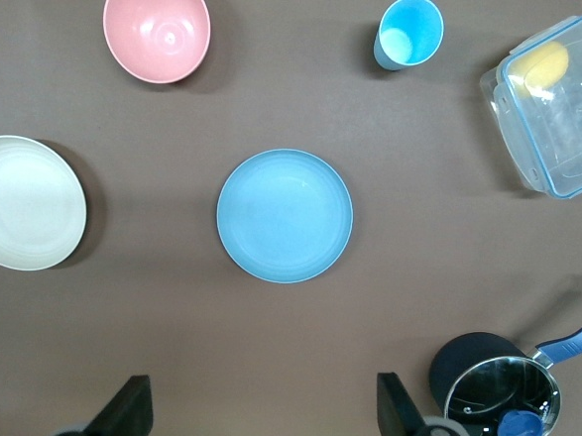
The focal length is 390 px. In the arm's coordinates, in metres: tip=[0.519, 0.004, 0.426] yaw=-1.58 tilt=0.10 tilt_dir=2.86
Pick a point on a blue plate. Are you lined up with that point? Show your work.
Blue plate: at (285, 205)
Spot straight below the gripper: (288, 219)
Gap right in the image ~ -0.005 m
Gap up in the image ~ 0.022 m
Image right, in the arm's axes = (cos(yaw), sin(yaw)) = (cos(-1.58), sin(-1.58)) = (-0.009, -1.000)
Image up, in the arm's axes = (-sin(yaw), cos(yaw)) = (1.000, -0.009)
Move = gap right * image right + gap up * image up = -0.005 * (-0.009, -1.000) + 0.022 * (1.000, -0.009) = (0.022, 0.005) m
Target = tip + move = (0.519, 0.004) + (0.022, 0.005) = (0.541, 0.009) m
Length of the move = sqrt(0.022**2 + 0.005**2) = 0.023 m
Lined up (within 0.02 m)? 0.023 >= 0.02, so no
